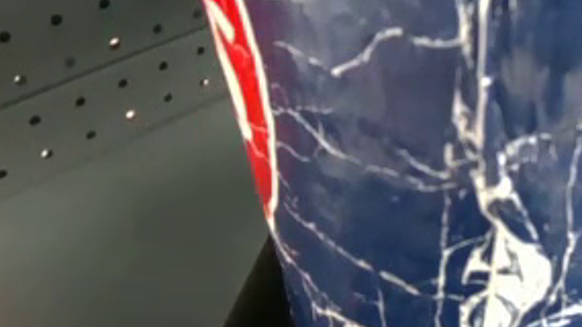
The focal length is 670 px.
[request] For the log: distance between the surface at (x=170, y=146) and the surface at (x=121, y=105)?
[reply] 4 centimetres.
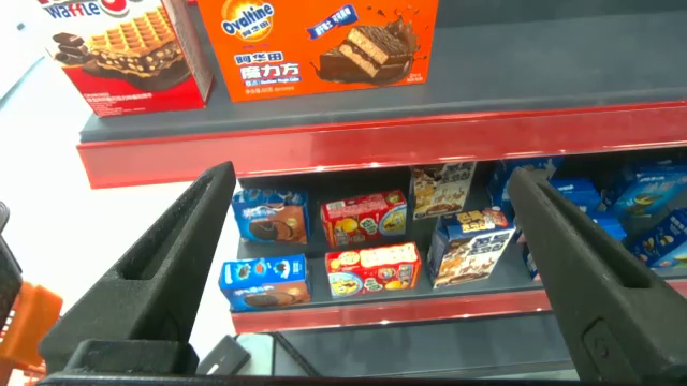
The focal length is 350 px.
[request] For the log: distance between the surface at (x=177, y=156) and the surface at (x=230, y=370)?
[reply] 85 centimetres.
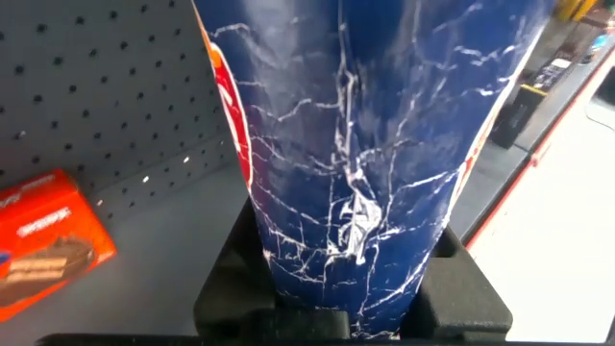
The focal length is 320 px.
[request] For the log: distance between the surface at (x=176, y=285) and the surface at (x=97, y=18)?
[reply] 24 centimetres.
